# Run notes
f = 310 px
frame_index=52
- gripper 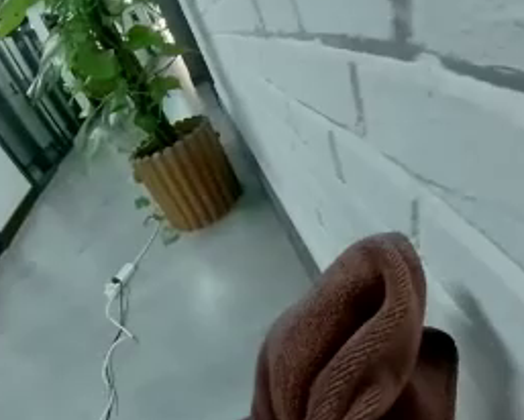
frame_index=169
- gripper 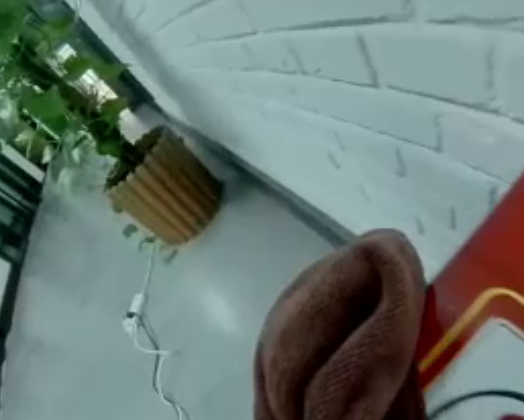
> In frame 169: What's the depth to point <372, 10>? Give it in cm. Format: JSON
{"value_cm": 21.0}
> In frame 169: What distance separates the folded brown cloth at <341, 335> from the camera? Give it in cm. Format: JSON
{"value_cm": 8.8}
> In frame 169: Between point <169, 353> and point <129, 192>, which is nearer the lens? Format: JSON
{"value": "point <169, 353>"}
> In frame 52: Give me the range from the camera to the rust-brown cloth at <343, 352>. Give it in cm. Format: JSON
{"value_cm": 8.6}
